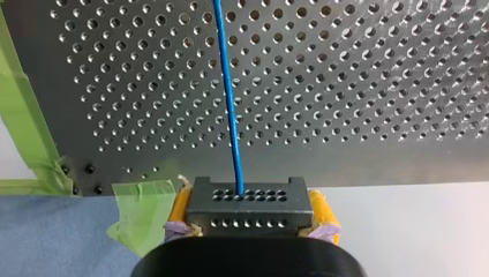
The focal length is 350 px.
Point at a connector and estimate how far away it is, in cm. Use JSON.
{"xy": [248, 203], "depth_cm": 11.5}
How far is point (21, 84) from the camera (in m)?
0.332
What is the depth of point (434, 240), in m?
0.500
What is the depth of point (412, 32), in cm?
30.0
